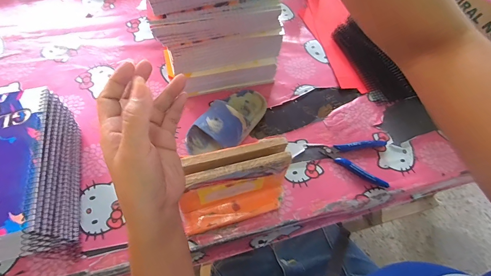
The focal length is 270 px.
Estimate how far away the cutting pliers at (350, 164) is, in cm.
46.8
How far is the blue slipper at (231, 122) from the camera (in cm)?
47.3
